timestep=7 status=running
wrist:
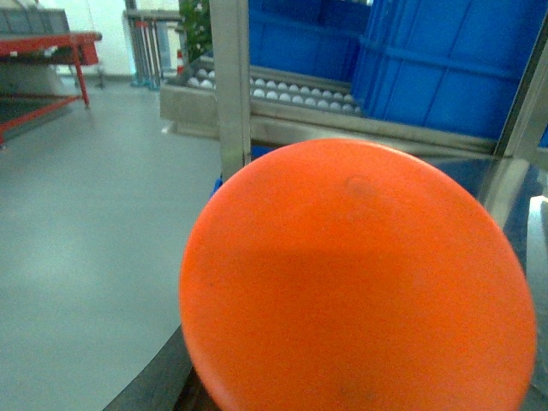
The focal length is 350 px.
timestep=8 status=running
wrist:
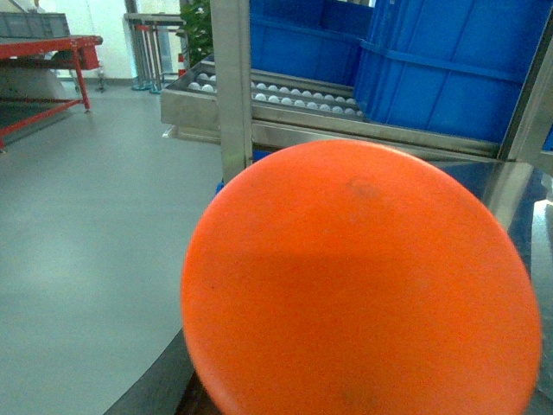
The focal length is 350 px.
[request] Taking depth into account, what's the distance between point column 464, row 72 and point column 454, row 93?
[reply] About 0.046 m.
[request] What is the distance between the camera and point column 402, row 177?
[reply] About 0.071 m.
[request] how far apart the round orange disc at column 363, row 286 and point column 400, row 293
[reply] About 0.007 m.
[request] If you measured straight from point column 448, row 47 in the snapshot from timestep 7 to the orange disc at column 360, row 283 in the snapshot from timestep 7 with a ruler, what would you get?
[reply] About 0.848 m.
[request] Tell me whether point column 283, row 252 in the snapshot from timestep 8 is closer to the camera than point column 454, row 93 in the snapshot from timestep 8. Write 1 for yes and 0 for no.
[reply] 1
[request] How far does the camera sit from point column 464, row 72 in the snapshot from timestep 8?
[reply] About 0.763 m.
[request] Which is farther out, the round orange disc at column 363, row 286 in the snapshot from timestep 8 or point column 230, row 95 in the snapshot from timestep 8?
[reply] Point column 230, row 95 in the snapshot from timestep 8.
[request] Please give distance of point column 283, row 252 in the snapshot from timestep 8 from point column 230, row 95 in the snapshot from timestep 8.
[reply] About 0.665 m.
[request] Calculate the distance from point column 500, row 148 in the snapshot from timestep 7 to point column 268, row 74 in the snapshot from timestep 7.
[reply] About 0.721 m.
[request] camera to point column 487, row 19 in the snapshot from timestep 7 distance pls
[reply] About 0.710 m.
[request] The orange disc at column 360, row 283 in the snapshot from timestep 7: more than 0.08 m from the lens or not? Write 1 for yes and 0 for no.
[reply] 0
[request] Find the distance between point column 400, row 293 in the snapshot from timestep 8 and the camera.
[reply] About 0.064 m.
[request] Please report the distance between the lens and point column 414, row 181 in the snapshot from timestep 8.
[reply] About 0.071 m.
